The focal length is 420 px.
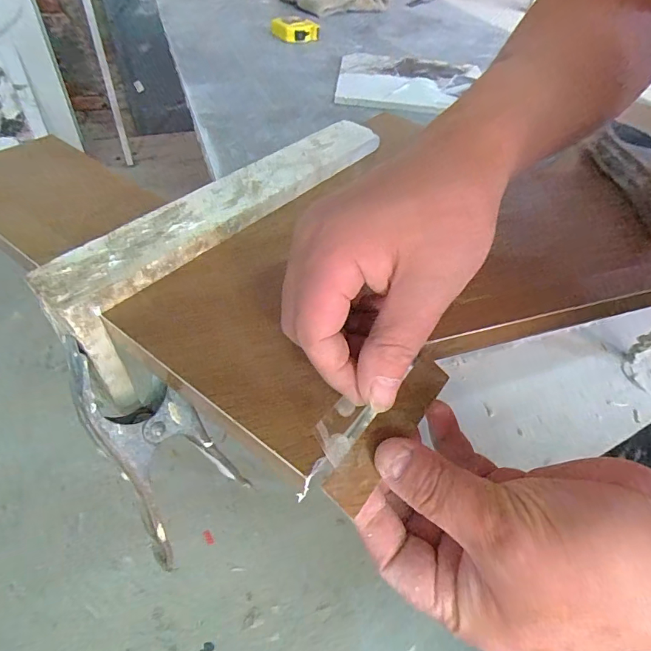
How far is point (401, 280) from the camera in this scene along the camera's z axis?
17.8cm

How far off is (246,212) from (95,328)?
123 millimetres

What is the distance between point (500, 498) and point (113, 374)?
0.232 meters

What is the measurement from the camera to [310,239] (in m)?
0.178

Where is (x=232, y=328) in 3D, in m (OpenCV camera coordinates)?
(-0.053, 0.002, 0.241)

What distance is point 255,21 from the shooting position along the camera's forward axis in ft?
2.373

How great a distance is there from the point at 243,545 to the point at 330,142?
827 mm

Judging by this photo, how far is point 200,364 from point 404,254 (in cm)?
12.0

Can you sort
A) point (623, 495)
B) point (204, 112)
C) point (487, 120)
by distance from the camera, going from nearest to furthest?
point (623, 495)
point (487, 120)
point (204, 112)

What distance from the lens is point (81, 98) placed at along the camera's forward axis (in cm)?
194.7

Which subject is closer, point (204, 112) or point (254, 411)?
point (254, 411)

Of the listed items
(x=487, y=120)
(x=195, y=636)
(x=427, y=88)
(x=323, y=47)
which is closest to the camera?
(x=487, y=120)

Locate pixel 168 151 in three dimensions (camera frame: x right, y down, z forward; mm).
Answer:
(-728, -807, 1960)

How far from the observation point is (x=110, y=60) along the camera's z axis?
6.045 ft

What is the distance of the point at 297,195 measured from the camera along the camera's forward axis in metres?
0.332

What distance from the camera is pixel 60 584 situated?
0.796m

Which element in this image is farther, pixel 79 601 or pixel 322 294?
pixel 79 601

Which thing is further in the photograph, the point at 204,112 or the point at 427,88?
the point at 427,88

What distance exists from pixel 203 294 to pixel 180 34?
1.918ft

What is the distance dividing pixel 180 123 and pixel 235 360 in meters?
2.572

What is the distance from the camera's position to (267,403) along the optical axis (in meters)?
0.209

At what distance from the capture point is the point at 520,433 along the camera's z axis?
1099 millimetres

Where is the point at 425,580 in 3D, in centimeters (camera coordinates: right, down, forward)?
(4.2, 10.8, 17.8)
